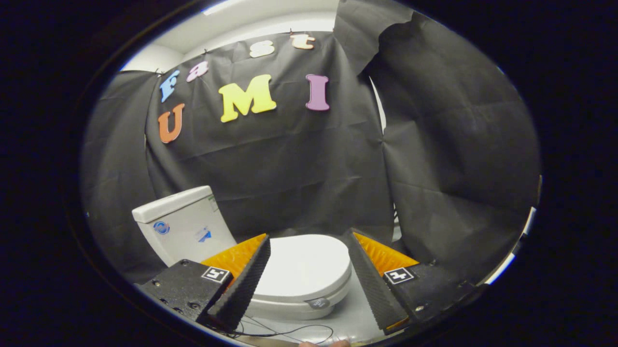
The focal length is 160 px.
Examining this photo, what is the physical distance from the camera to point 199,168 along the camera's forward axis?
2.886ft

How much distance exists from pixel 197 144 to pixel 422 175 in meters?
1.322

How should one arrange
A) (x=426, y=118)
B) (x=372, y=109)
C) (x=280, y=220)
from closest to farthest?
(x=426, y=118) < (x=372, y=109) < (x=280, y=220)

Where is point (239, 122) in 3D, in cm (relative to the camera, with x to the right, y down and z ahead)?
(-47.1, -38.8, 85.1)

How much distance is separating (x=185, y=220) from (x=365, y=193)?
3.173 feet

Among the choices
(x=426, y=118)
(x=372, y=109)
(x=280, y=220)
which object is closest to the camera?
(x=426, y=118)

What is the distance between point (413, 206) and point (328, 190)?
1.842 ft

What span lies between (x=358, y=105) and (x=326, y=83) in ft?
0.880

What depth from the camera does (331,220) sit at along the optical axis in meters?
1.061

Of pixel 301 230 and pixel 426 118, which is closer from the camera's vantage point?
pixel 426 118

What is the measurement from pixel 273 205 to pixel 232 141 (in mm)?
562

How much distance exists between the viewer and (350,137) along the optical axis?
0.908 meters

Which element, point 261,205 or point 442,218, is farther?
point 261,205

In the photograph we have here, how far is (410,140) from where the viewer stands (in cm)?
57.7

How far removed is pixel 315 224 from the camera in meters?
1.074

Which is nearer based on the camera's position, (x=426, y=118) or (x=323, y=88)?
(x=426, y=118)

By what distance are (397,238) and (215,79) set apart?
177.7 cm

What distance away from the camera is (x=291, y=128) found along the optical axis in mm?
912

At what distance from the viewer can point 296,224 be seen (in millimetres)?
1093

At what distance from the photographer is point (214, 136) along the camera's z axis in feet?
2.773

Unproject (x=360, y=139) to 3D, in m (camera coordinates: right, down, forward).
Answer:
(0.282, -0.252, 0.886)

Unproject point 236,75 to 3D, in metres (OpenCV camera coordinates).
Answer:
(-0.525, -0.783, 0.743)

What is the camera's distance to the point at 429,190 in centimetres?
51.7
